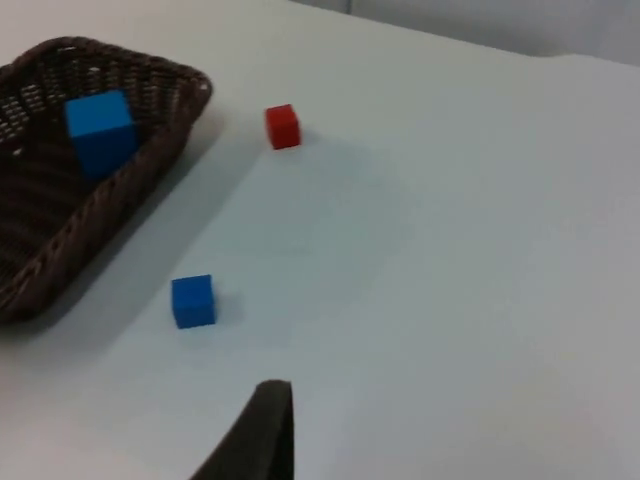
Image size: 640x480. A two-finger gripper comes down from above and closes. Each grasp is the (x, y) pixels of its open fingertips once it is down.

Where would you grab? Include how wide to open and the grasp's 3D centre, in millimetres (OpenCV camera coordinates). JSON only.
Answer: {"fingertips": [[257, 139], [306, 128]], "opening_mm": 50, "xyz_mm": [-36, -122, 600]}

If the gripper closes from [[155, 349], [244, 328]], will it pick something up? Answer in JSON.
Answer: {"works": false, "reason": "slips"}

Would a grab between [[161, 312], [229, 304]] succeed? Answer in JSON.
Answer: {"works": true}

